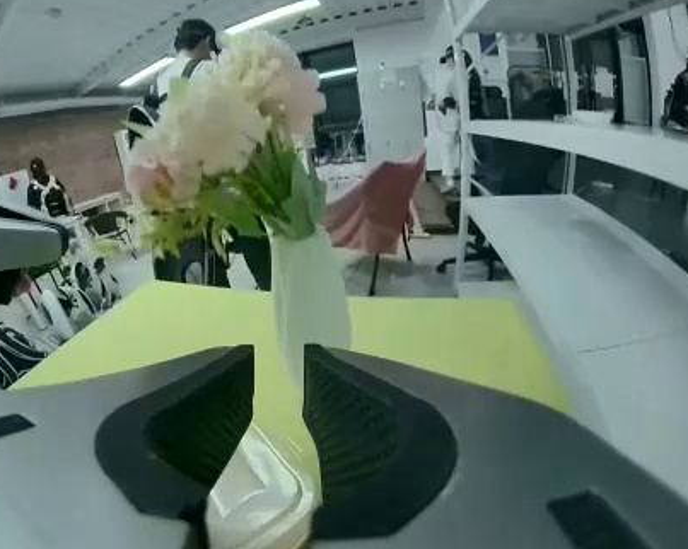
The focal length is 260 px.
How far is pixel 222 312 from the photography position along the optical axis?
46.7cm

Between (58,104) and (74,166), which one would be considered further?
(74,166)

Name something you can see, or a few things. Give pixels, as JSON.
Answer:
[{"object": "box", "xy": [260, 510]}]

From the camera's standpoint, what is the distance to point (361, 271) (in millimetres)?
2027

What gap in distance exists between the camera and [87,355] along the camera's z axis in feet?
1.105

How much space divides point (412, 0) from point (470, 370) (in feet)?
15.492

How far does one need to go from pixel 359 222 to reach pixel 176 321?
126.1 centimetres

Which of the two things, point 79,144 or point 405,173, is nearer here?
point 405,173

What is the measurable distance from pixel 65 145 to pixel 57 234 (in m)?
5.132

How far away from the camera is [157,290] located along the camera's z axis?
20.64 inches

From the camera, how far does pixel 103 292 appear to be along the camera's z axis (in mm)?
1545

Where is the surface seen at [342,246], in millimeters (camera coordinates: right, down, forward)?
(-8, -189, 1770)

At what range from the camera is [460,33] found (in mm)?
775

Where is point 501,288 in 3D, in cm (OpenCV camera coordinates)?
(86.3, 10.3, 140.5)

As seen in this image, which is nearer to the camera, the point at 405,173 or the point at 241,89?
the point at 241,89

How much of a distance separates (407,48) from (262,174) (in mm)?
4551

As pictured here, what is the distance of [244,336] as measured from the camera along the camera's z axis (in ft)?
1.365

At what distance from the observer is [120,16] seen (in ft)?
3.857
